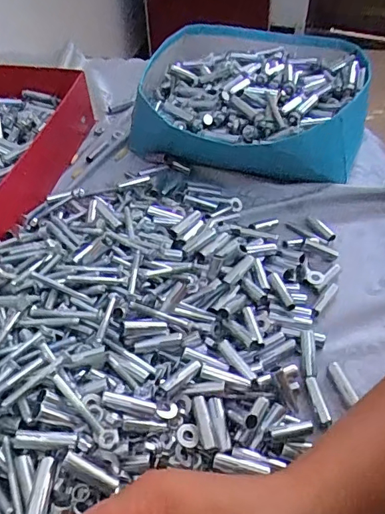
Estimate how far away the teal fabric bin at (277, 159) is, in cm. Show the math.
Endpoints: (140, 80), (365, 118)
True size ≈ 29.4 cm
Size in the image = sqrt((365 - 140)^2 + (118 - 80)^2) = 228 px
Focal length ≈ 480 px
Depth = focal length * true size / size in the image = 480 * 29.4 / 228 = 61.9 cm
